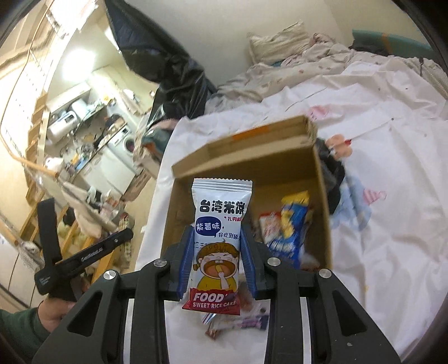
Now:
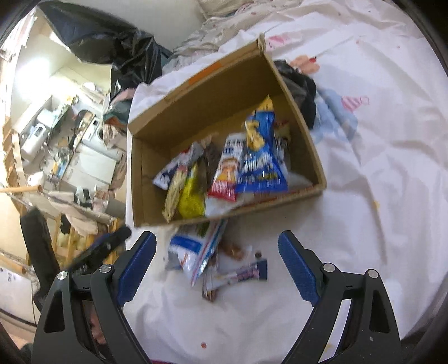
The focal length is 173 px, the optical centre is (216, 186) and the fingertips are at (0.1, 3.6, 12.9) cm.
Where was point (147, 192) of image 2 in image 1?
[177, 234]
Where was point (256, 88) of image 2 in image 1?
[296, 168]
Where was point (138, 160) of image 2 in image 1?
[175, 204]
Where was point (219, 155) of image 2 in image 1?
[253, 229]
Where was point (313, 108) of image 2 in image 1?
[338, 196]
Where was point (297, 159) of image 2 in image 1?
[313, 242]
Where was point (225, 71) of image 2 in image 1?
[275, 153]
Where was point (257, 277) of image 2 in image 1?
[258, 327]
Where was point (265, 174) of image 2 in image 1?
[286, 258]
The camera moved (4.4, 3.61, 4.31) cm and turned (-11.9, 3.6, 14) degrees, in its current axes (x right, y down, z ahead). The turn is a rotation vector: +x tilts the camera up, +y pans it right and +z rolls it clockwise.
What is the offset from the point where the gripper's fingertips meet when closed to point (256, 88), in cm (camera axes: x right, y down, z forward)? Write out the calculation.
Same point in image 1: (296, 168)
Lens distortion: too large to triangulate
Depth: about 23.0 cm
Right of the camera: about 6.2 cm
Down from the camera: about -15.2 cm
From the fingertips = (right, down, depth) - fingertips = (6.2, -15.2, 23.0) - (0.1, 3.6, 12.9) = (6.1, -18.8, 10.1) cm
Between the fingers? no
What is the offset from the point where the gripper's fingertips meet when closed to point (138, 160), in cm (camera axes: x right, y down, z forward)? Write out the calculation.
Same point in image 1: (175, 204)
Lens distortion: too large to triangulate
Depth: about 30.0 cm
Right of the camera: about -14.8 cm
Down from the camera: about -5.0 cm
From the fingertips = (right, down, depth) - fingertips = (-14.8, -5.0, 30.0) - (0.1, 3.6, 12.9) = (-14.9, -8.6, 17.1) cm
Between the fingers? no
